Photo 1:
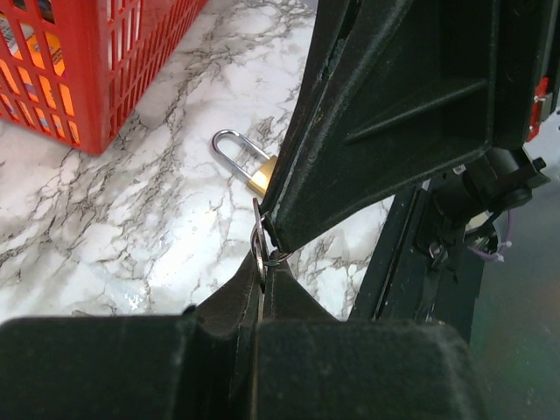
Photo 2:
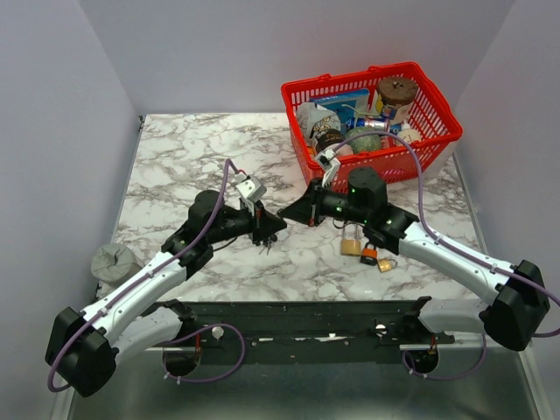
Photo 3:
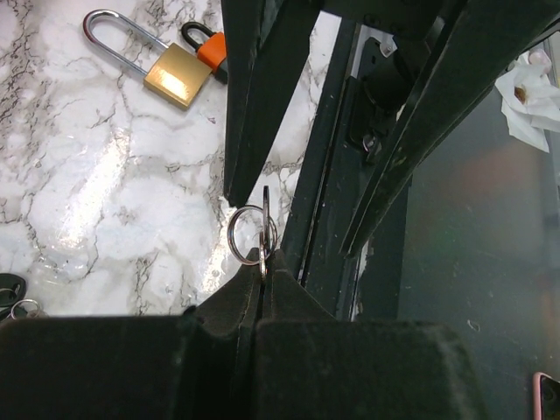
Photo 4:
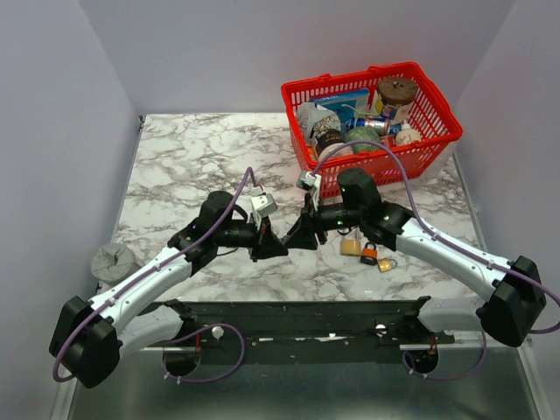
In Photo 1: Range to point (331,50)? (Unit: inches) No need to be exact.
4 inches
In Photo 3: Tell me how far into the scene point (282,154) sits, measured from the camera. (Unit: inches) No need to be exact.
15 inches
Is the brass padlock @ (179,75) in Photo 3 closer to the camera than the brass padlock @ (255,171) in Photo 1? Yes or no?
yes
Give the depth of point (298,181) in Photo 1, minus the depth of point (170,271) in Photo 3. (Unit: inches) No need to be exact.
-7 inches
